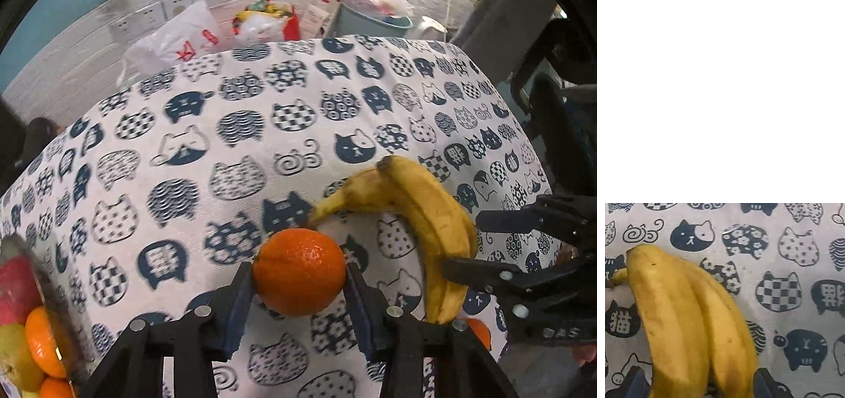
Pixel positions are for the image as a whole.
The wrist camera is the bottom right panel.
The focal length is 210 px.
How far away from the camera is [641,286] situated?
0.363ft

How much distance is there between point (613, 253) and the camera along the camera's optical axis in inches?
7.23

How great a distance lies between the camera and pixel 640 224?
189 millimetres

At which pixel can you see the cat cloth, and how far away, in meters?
(824, 268), 0.170 meters

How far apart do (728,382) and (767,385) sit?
1.51 inches

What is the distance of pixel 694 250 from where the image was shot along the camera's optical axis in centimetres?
18.0

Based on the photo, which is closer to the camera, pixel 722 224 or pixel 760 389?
pixel 760 389

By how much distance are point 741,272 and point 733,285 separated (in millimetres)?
13

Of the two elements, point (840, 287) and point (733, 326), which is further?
point (840, 287)

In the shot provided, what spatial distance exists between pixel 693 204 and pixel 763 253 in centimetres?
8.3

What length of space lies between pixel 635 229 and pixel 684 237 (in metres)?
0.053

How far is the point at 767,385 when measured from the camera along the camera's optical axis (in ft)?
0.312

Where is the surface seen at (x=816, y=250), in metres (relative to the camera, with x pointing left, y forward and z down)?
(-0.083, 0.174, -0.046)

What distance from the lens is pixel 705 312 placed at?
0.431 ft

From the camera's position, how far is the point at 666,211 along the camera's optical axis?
189 mm

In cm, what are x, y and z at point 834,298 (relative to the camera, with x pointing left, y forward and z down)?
(-9.4, 16.3, -0.3)

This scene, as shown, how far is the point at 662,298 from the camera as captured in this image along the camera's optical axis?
11.0cm
